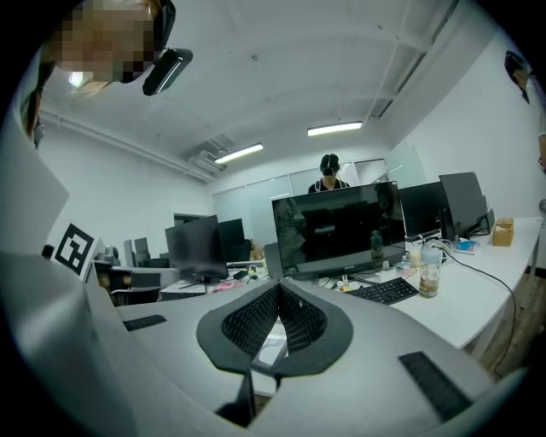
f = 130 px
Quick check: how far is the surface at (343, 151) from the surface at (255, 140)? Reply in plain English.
As the crow flies, the surface at (343, 151) to the surface at (255, 140) is 97.1 inches.
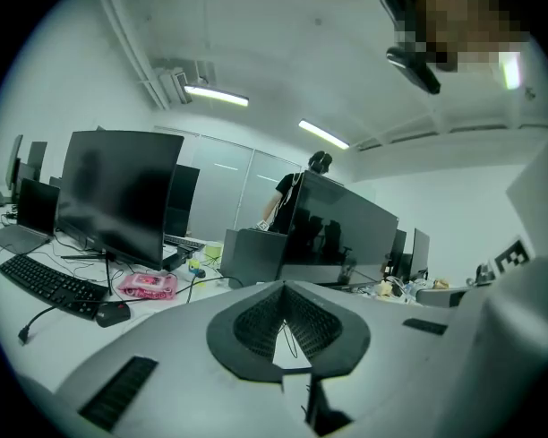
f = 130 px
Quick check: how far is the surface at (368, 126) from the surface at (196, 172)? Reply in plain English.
As the crow flies, the surface at (368, 126) to the surface at (196, 172) is 145.8 inches.
